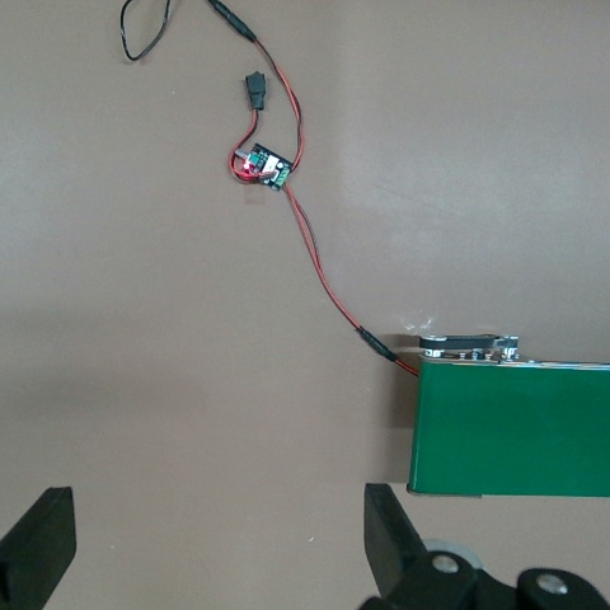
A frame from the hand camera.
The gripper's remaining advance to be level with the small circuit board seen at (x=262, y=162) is 404 mm.
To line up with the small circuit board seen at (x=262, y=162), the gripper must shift right.
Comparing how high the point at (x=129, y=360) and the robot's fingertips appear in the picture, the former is higher.
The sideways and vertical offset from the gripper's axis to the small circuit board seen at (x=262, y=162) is 20 mm right and 193 mm up.
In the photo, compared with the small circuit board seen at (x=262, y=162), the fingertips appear lower.
